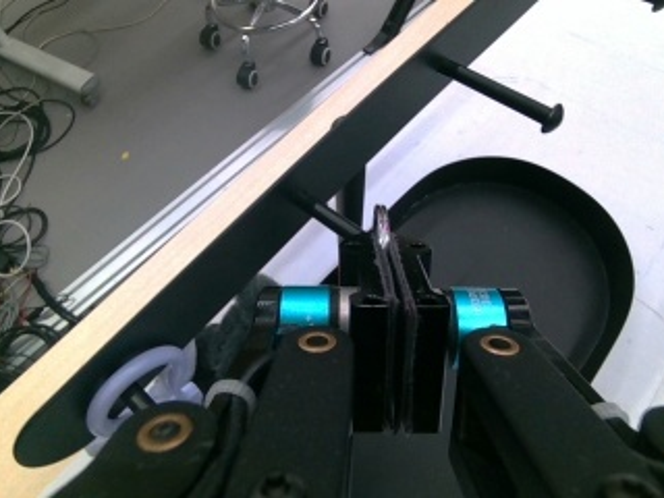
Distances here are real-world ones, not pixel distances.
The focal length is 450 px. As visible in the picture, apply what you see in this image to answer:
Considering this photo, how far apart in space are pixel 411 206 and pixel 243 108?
1064 mm

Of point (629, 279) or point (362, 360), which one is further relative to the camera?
point (629, 279)

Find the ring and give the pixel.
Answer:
[142, 384]

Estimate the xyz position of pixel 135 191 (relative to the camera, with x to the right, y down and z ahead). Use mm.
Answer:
(-510, -148, 1170)

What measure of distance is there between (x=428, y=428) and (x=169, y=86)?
1436 millimetres

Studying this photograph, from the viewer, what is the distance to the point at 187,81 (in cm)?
132.9

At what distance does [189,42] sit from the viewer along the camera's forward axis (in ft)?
4.606

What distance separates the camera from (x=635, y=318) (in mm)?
283

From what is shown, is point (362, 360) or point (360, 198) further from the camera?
point (360, 198)

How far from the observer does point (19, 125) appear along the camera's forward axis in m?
1.277

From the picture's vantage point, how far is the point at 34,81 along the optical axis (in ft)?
4.483

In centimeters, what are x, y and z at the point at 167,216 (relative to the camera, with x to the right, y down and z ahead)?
(-41.2, -8.0, 112.5)

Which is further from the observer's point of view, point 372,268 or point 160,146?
point 160,146

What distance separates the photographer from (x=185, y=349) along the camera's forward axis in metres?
0.116

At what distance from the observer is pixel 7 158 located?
4.027 ft

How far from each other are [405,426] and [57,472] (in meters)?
0.285

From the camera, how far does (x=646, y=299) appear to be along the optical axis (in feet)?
0.946

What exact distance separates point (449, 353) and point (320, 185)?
6.6 cm
